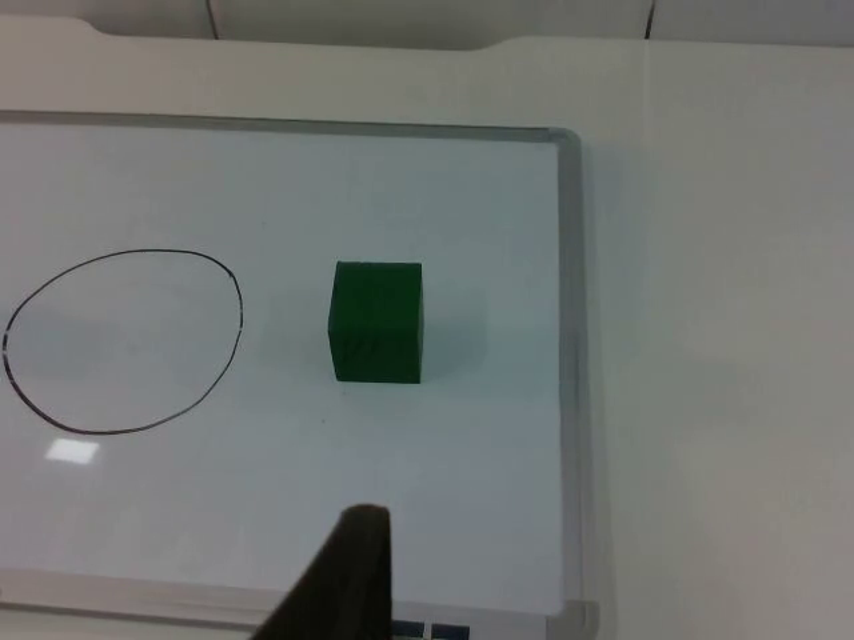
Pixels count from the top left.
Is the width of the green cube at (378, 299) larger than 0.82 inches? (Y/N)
Y
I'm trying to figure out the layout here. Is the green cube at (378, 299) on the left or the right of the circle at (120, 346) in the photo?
Right
